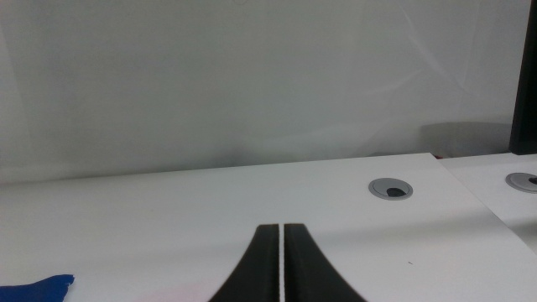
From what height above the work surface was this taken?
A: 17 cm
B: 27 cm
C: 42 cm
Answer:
B: 27 cm
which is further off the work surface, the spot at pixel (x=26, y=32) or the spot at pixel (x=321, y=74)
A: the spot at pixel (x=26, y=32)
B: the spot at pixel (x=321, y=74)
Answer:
A: the spot at pixel (x=26, y=32)
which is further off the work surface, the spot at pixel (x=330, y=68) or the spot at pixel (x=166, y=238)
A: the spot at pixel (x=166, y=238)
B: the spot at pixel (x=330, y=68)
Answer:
B: the spot at pixel (x=330, y=68)
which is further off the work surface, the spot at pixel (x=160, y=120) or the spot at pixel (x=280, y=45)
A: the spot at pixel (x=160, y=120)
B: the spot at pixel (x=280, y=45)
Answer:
B: the spot at pixel (x=280, y=45)
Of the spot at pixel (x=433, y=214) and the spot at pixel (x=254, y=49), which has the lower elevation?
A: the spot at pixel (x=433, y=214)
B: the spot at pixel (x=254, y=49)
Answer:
A: the spot at pixel (x=433, y=214)
